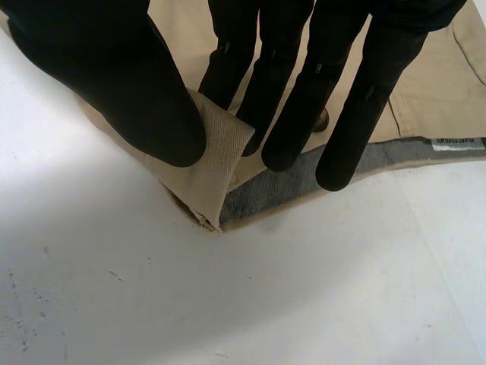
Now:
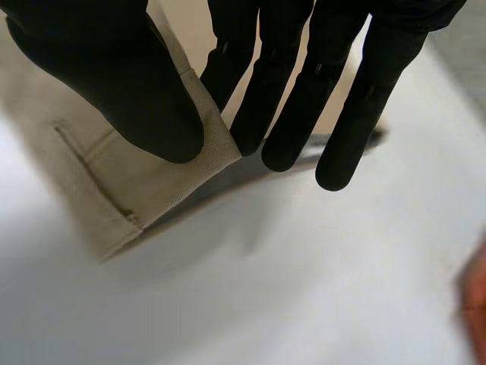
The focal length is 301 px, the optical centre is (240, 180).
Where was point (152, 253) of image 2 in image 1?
[286, 240]
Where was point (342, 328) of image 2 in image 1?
[464, 341]
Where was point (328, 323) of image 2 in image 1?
[448, 333]
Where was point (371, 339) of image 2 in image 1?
out of view
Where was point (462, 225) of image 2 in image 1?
out of view
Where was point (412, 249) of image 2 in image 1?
out of view
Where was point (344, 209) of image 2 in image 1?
[470, 217]
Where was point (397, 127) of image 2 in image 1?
out of view
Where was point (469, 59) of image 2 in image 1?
out of view
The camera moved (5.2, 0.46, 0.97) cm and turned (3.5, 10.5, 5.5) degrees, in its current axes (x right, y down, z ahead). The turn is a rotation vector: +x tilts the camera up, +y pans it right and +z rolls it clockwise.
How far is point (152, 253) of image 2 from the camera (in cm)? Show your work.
Match in image 1: (286, 240)
Lens distortion: small
With the camera's turn undone = (286, 240) rotated by (-3.5, -10.5, -5.5) degrees = (237, 256)
Disparity in x = 237 - 152 = 85 px
Pixels from centre = 237 - 240 = -3 px
Depth = (focal length × move right - pixels from centre × move ahead) / disparity = (301 × 5.2 - (-3) × 0.97) / 85 = (1565.2 - (-2.91)) / 85 = 1568.11 / 85 = 18.4 cm
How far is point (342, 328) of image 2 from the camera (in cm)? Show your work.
Match in image 1: (464, 341)
Lens distortion: small
With the camera's turn undone = (464, 341) rotated by (-3.5, -10.5, -5.5) degrees = (406, 327)
Disparity in x = 406 - 342 = 64 px
Pixels from centre = 406 - 240 = 166 px
Depth = (focal length × move right - pixels from centre × move ahead) / disparity = (301 × 5.2 - 166 × 0.97) / 64 = (1565.2 - 161.02) / 64 = 1404.18 / 64 = 21.9 cm
